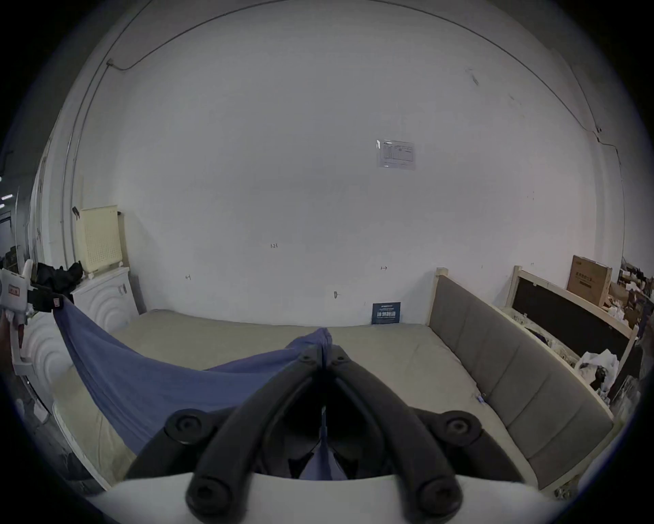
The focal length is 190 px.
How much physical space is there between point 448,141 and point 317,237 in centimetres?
100.2

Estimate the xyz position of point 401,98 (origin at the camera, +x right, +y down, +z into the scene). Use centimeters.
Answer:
(43.9, -96.6, 81.8)

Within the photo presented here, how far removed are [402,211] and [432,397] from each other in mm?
898

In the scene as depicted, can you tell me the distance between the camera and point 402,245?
1.030 metres

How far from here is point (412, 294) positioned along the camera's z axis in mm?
1098

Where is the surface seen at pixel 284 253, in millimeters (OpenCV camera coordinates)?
(-234, -46, 1038)

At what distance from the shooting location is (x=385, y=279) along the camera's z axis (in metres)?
1.076

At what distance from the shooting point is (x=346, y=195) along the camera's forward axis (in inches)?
38.12

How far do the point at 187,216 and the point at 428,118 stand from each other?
158.3 centimetres

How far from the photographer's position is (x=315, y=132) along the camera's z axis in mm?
883

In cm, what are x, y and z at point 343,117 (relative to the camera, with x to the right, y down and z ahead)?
(9.1, -78.5, 86.0)

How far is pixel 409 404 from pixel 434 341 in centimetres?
42.5

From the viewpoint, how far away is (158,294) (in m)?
1.108

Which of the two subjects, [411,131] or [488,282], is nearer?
[411,131]

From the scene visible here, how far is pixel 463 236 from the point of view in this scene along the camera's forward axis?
1015 millimetres

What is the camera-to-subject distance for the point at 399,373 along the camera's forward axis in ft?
2.239

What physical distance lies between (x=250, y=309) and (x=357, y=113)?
51.40 inches

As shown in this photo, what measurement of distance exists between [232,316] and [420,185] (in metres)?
1.386

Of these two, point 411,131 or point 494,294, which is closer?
point 411,131

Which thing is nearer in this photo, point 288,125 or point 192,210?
point 288,125

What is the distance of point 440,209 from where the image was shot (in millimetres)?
981
